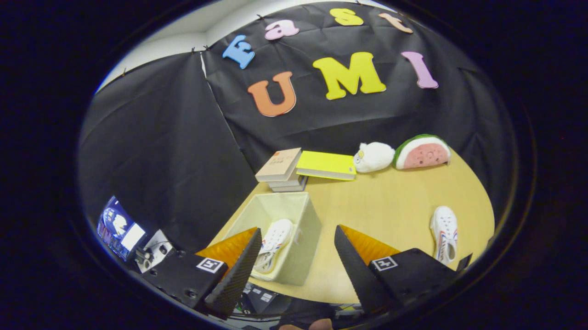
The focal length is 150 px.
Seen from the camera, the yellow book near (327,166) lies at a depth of 65.5 centimetres.
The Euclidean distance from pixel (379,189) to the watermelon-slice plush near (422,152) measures 27.3 centimetres.
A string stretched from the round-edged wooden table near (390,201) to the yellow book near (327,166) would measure 32.9 centimetres.
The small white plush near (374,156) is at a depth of 57.4 centimetres.
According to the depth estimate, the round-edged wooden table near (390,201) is 43.1 centimetres from the camera.
